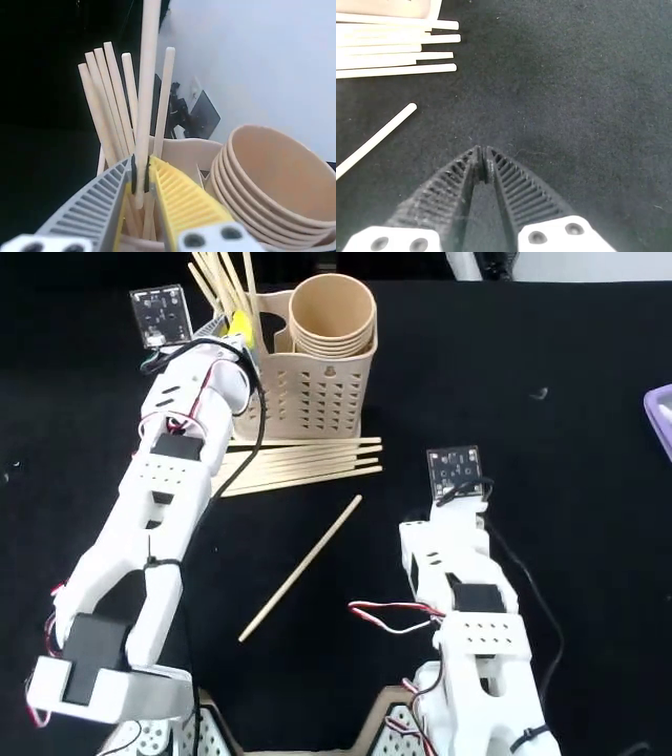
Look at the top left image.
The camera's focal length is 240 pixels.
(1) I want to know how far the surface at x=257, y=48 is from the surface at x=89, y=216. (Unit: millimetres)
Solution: 877 millimetres
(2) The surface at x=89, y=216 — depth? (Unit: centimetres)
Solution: 8.4 centimetres
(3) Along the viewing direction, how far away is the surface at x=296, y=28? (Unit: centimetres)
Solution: 70.0 centimetres
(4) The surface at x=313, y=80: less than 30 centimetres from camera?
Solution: No
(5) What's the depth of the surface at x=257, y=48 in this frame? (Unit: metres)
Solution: 0.830 metres
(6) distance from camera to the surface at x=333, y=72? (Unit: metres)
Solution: 0.598 metres
